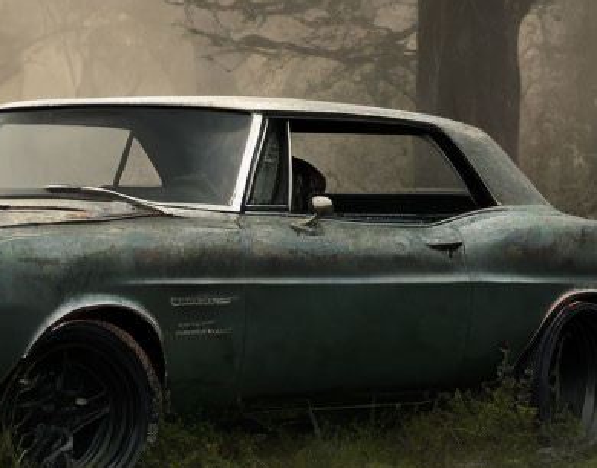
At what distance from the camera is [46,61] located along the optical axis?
68895 mm

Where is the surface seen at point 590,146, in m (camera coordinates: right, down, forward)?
(3.65, -1.11, 19.74)

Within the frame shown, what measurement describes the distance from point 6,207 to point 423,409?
187 centimetres

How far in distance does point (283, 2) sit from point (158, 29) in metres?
26.2

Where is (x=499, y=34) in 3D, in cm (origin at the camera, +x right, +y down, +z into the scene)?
(180, -179, 1400)

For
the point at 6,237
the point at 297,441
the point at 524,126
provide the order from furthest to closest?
the point at 524,126, the point at 297,441, the point at 6,237

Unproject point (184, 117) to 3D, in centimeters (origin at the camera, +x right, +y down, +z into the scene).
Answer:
(-44, -45, 595)

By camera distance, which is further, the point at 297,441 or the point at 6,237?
the point at 297,441

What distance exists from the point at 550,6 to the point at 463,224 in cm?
1876

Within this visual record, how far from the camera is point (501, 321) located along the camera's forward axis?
6348 mm

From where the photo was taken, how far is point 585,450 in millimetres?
5858

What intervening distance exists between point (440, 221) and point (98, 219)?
5.79ft

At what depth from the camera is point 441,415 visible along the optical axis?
6.15 metres

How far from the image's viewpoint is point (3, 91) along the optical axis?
5704 centimetres

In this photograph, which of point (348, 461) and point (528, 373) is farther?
point (528, 373)

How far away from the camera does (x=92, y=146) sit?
631 centimetres

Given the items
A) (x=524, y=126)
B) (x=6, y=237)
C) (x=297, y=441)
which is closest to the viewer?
(x=6, y=237)

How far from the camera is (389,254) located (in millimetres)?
5989

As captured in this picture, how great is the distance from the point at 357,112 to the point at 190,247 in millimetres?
1332

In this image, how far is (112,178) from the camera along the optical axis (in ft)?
20.5

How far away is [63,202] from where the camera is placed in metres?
5.72

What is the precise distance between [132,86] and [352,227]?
4591cm
